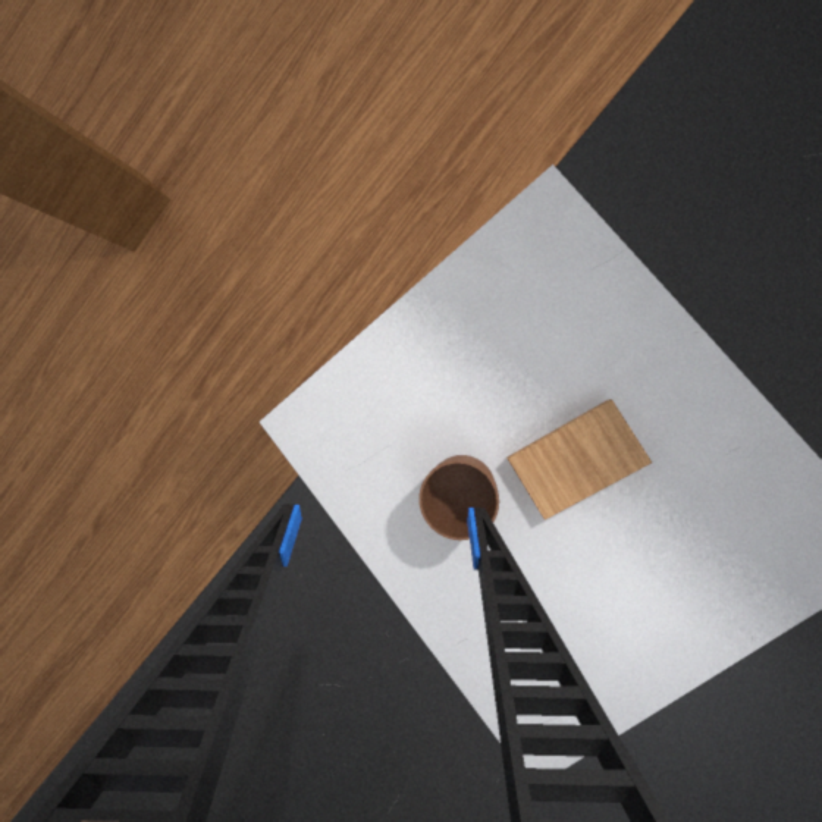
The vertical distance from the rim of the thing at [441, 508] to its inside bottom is 4.1 cm.
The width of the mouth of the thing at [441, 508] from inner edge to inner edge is 5.1 cm.
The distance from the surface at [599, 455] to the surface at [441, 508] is 12.2 cm.
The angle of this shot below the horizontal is 80 degrees.
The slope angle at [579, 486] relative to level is 0 degrees.
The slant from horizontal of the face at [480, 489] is 0 degrees.
